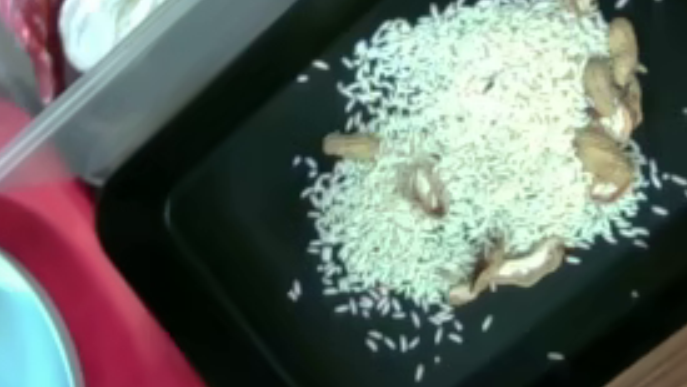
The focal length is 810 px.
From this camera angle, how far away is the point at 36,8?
1.215ft

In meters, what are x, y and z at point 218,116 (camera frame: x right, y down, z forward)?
(-0.051, -0.033, 0.352)

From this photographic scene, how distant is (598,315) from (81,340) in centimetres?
23.8

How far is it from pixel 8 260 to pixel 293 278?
0.129m

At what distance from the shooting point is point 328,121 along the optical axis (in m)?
0.352

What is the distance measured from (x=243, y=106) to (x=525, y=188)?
0.125m

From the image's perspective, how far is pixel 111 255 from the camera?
1.128ft

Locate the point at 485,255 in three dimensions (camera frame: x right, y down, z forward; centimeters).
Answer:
(6.0, 2.6, 33.2)

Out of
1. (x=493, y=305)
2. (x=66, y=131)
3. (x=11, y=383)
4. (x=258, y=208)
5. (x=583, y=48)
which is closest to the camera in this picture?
(x=66, y=131)

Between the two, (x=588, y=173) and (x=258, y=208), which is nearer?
(x=588, y=173)

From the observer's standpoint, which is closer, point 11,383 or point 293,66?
point 293,66

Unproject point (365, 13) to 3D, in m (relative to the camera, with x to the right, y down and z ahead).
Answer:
(0.011, -0.076, 0.343)

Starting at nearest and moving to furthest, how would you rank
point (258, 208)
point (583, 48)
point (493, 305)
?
point (583, 48)
point (493, 305)
point (258, 208)

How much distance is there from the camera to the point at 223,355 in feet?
1.163

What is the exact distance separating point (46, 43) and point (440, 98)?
0.569ft

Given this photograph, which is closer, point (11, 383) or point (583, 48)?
point (583, 48)

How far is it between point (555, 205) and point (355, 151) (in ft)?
0.284

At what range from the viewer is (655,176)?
1.024 feet

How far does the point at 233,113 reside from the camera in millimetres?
355

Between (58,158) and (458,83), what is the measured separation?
157mm

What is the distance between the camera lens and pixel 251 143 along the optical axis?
0.363 metres

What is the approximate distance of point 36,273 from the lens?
1.316 feet

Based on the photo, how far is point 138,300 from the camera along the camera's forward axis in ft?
1.235
